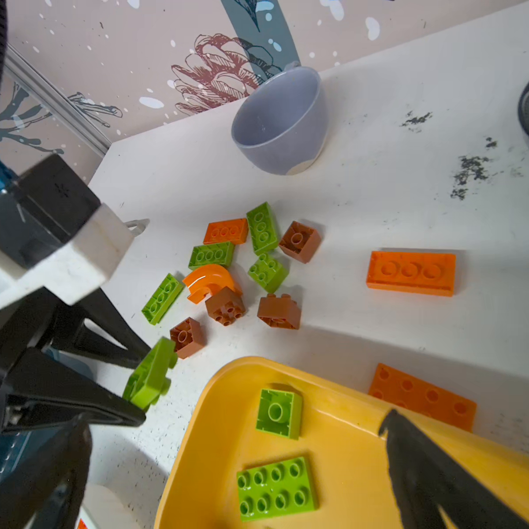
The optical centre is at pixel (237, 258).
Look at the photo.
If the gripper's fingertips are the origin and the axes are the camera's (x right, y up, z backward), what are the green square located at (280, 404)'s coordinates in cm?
(3.4, -6.2, -15.2)
